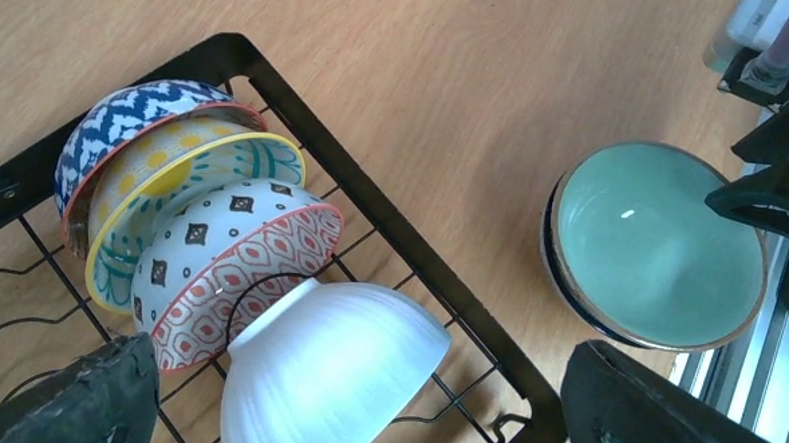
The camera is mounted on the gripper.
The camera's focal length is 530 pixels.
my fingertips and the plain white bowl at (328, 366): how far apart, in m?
Approximately 0.116 metres
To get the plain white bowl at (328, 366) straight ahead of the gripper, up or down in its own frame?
Down
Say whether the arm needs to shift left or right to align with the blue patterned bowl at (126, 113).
Left
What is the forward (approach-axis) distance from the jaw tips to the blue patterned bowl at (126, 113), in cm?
Approximately 14.9 centimetres
